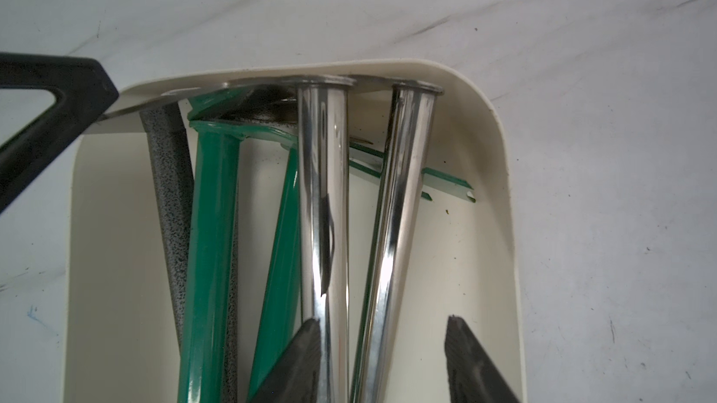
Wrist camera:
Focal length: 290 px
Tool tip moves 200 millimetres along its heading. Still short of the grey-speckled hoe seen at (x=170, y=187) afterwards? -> no
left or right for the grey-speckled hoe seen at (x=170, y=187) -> Left, no doubt.
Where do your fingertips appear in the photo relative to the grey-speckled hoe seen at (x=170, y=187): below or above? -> In the photo, the fingertips are below the grey-speckled hoe seen at (x=170, y=187).
